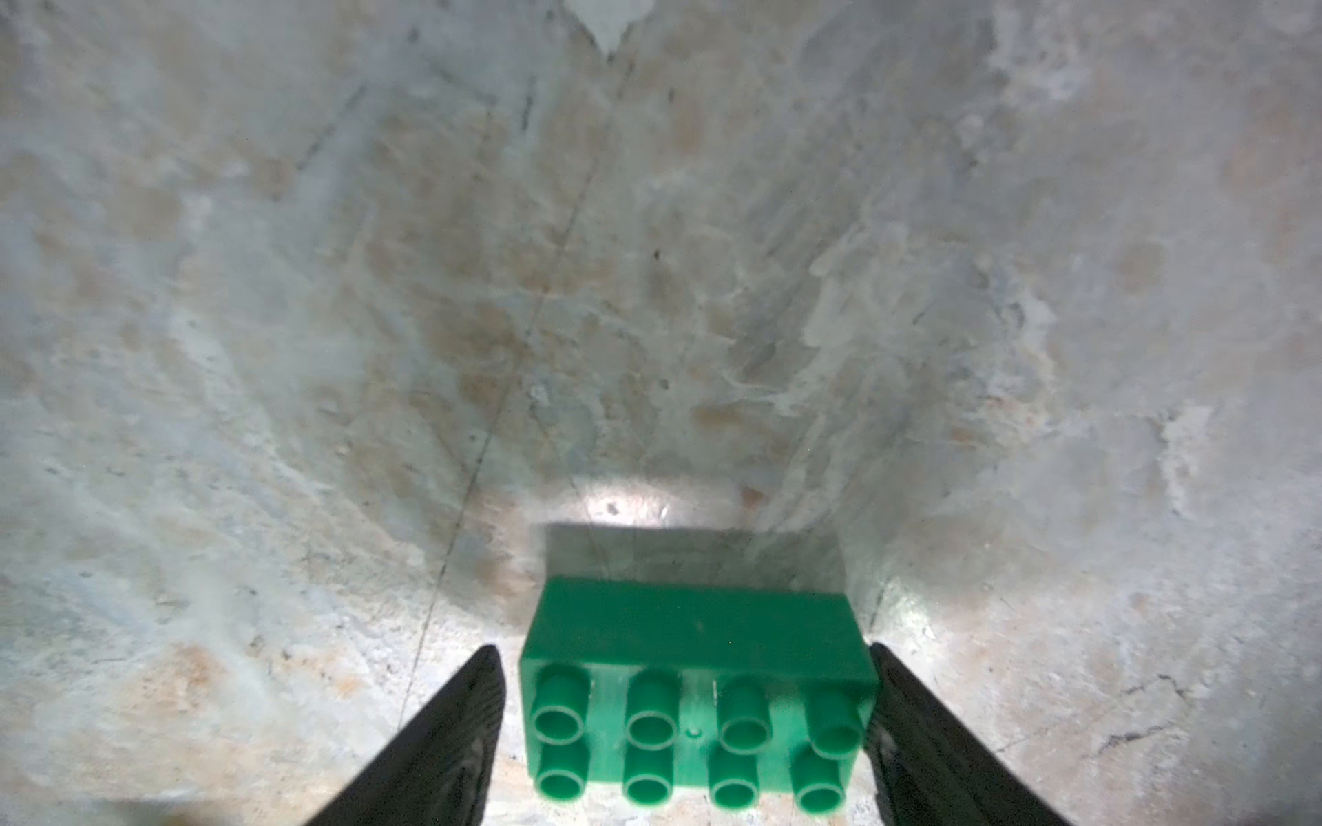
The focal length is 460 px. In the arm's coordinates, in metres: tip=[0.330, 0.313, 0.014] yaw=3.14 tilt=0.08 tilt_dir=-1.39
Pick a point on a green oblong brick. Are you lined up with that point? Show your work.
Green oblong brick: pixel (693, 714)
Spot straight below the gripper: (676, 672)
Error right in the picture: about 0.003 m
Error up in the picture: about 0.004 m
Picture right, in the arm's axes = (cos(yaw), sin(yaw)) = (cos(3.14), sin(3.14)) = (-1.000, 0.002)
Picture up, in the arm's axes = (-sin(yaw), cos(yaw)) = (-0.002, -1.000)
Move = error right * picture right + error up * picture up = 0.003 * (-1.000, 0.002) + 0.004 * (-0.002, -1.000) = (-0.003, -0.004) m
Target = tip + move = (0.330, 0.313) + (-0.003, -0.004) = (0.327, 0.309) m
Length of the move = sqrt((-0.003)^2 + (-0.004)^2) = 0.005 m
Lined up (within 0.02 m)? 0.005 < 0.02, so yes
